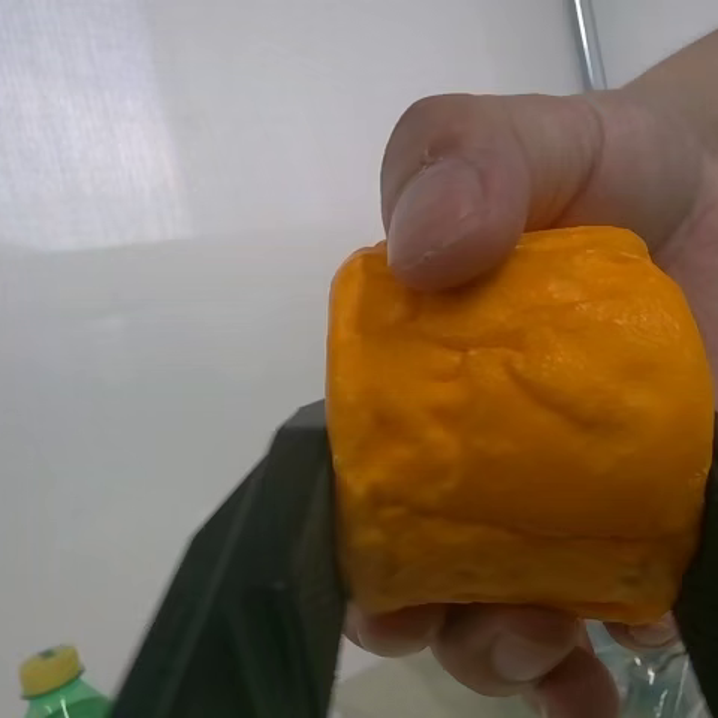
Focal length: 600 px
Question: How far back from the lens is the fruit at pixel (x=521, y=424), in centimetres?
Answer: 7.1 cm

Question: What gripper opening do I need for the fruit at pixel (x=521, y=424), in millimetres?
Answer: 48 mm

